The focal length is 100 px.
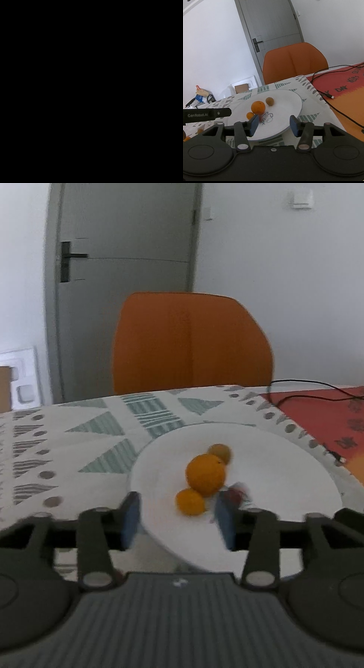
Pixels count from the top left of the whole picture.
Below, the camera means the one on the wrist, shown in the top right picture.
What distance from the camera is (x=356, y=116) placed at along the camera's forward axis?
181 mm

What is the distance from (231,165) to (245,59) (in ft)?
5.620

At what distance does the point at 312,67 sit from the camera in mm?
703

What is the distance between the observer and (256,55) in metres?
1.578

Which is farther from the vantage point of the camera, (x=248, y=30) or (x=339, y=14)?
(x=248, y=30)

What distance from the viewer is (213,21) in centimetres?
128.1

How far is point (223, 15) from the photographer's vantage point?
1269 mm

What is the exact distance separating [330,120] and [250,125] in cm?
17.5

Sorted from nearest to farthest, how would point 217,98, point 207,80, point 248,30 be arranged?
point 248,30
point 207,80
point 217,98

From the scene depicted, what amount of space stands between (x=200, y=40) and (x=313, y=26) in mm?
1861

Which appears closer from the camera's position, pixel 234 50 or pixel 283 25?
pixel 283 25

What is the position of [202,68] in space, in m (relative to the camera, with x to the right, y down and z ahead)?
(-1.331, -0.411, 1.586)

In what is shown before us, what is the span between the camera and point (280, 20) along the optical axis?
4.541ft

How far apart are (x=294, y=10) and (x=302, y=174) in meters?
1.872

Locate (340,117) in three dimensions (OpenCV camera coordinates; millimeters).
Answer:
(154, 62, 197)

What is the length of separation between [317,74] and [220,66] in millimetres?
1650

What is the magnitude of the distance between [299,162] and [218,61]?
1886 mm

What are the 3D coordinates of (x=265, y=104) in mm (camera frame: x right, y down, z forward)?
(-24, 46, 328)

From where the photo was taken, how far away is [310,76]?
0.471 m

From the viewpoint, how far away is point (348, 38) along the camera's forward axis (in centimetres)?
57.8

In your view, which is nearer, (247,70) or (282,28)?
(282,28)

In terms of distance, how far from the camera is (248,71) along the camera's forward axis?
1.683m

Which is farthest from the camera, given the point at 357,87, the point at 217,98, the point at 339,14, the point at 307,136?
the point at 217,98
